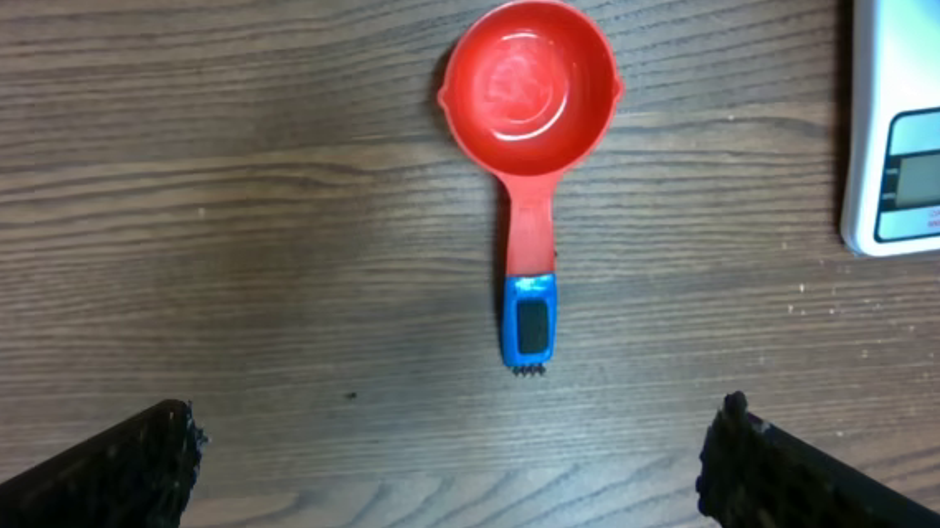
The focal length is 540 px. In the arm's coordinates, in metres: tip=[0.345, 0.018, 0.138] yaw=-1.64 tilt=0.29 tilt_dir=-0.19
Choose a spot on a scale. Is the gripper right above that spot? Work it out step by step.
Scale: at (914, 207)
Where the gripper would land: (445, 264)
Gap right in the image ≈ 0.197 m
Gap up in the image ≈ 0.028 m
Image right, in the arm's axes = (cos(yaw), sin(yaw)) = (cos(-1.64), sin(-1.64)) = (-0.069, -0.998)
Image up, in the arm's axes = (-sin(yaw), cos(yaw)) = (0.998, -0.069)
Move = gap right × image right + gap up × image up = 0.197 × (-0.069, -0.998) + 0.028 × (0.998, -0.069) = (0.014, -0.199) m
Goal = tip + move = (0.345, 0.018) + (0.014, -0.199) = (0.359, -0.181) m
Length of the move = √(0.014² + (-0.199)²) = 0.199 m
Lined up (within 0.02 m)? 0.199 ≥ 0.02, so no
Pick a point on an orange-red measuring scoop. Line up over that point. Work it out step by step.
Orange-red measuring scoop: at (532, 84)
Where the gripper would land: (445, 264)
Gap right in the image ≈ 0.036 m
Gap up in the image ≈ 0.077 m
Image right, in the arm's axes = (cos(yaw), sin(yaw)) = (cos(-1.64), sin(-1.64)) = (-0.069, -0.998)
Image up, in the arm's axes = (-sin(yaw), cos(yaw)) = (0.998, -0.069)
Move = gap right × image right + gap up × image up = 0.036 × (-0.069, -0.998) + 0.077 × (0.998, -0.069) = (0.074, -0.041) m
Goal = tip + move = (0.345, 0.018) + (0.074, -0.041) = (0.419, -0.023) m
Length of the move = √(0.074² + (-0.041)²) = 0.085 m
Lined up to begin with (within 0.02 m)? 0.085 ≥ 0.02, so no
